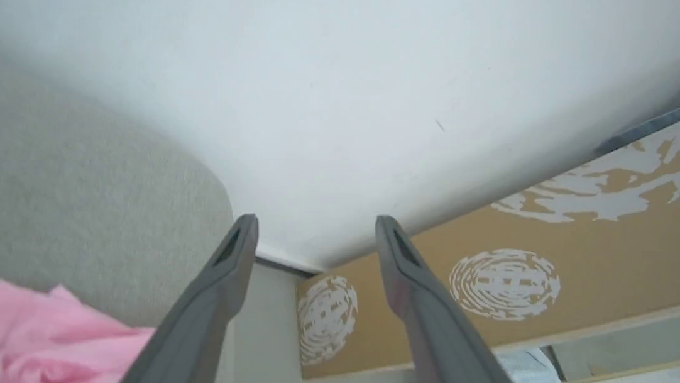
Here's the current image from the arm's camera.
<question>What depth does the camera see the point at x=11, y=342 at, in m?</question>
<answer>0.159 meters.</answer>
<question>Tell me the distance between the camera and the garment at pixel x=37, y=349. I need it in m.</question>
<answer>0.166 meters.</answer>
<question>What's the distance from my viewpoint to the point at x=139, y=7, in m?</question>
<answer>0.310 meters.</answer>
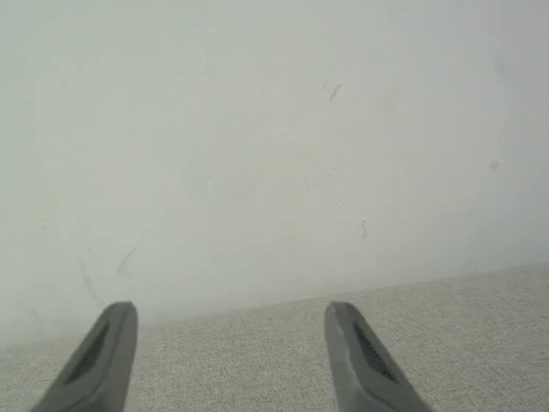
<question>What depth does the camera see the white wall at pixel x=211, y=102 at, in m?</question>
<answer>0.406 meters.</answer>
<question>Tell me the distance between the camera and the point at x=31, y=158. I need it in m.</question>
<answer>0.396 meters.</answer>
<question>What's the distance from my viewpoint to the point at x=88, y=146, in m?</question>
<answer>0.401 meters.</answer>
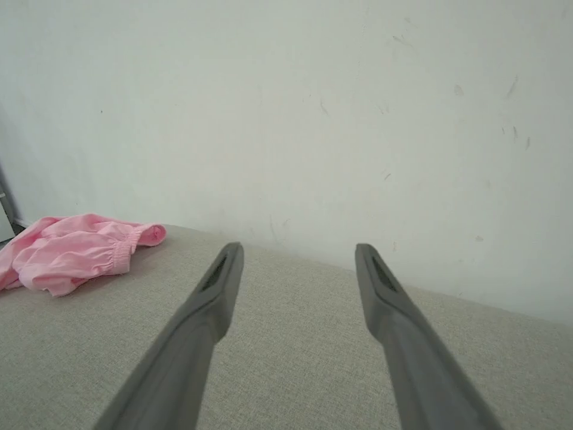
<question>What depth does the camera see the point at x=338, y=241 at, in m?</question>
<answer>0.591 meters.</answer>
<question>Tell me the distance between the camera and the garment at pixel x=70, y=254. I need it in m.</question>
<answer>0.397 meters.</answer>
<question>What's the distance from my viewpoint to the point at x=373, y=415, in m?</question>
<answer>0.232 meters.</answer>
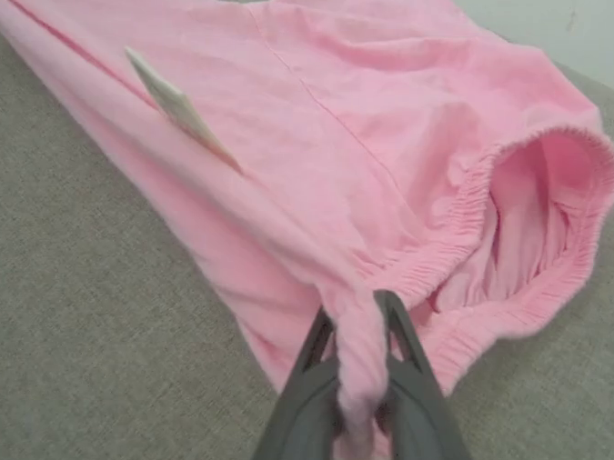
<question>What depth does the camera see the point at x=152, y=410 at, in m?</question>
<answer>0.159 meters.</answer>
<question>Tell me the distance between the camera and the point at x=212, y=435. I need it in m.</question>
<answer>0.155 meters.</answer>
<question>What's the distance from my viewpoint to the gathered elastic waistband at pixel x=438, y=238, in m?</question>
<answer>0.179 meters.</answer>
